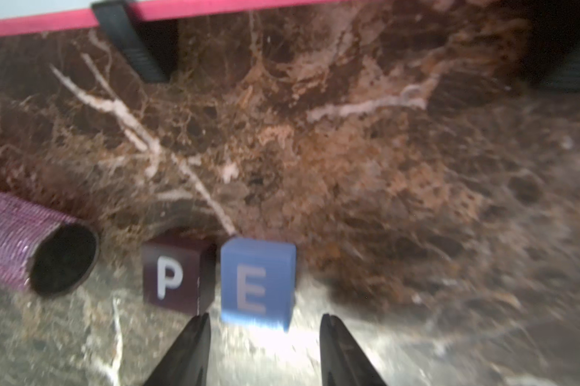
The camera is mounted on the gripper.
Moving straight along its axis, the tool tip reaches the level of the glittery purple tube at (18, 242) after 2.8 centimeters.
Aligning the TCP with the glittery purple tube at (18, 242) requires a shift to the left.
Moving straight along its axis, the tool tip reaches the level of the block at (257, 270) after 1.3 centimeters.
For the jaws to point directly at the block at (257, 270), the camera frame direction is up.
Seen from the hand camera, aiming at the glittery purple tube at (18, 242) calls for a shift up.
